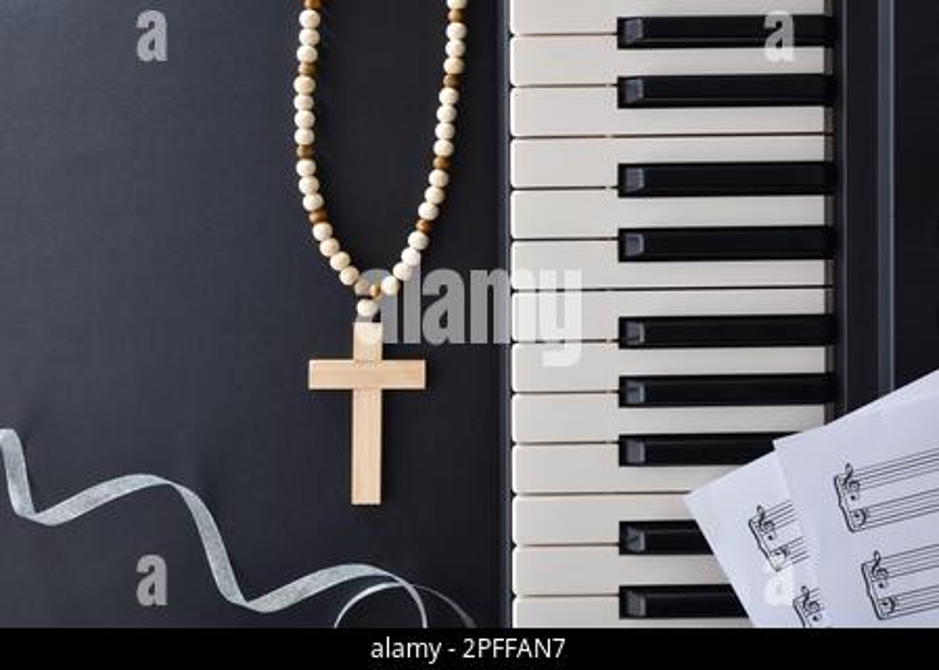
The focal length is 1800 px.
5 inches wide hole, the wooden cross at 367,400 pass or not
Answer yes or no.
Yes.

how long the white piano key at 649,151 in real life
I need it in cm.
I'd say 14.5 centimetres.

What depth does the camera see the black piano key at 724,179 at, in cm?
It's roughly 81.5 centimetres from the lens.

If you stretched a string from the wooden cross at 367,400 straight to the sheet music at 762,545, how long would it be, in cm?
Just about 19.6 centimetres.

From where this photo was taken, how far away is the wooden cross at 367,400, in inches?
33.6 inches from the camera.

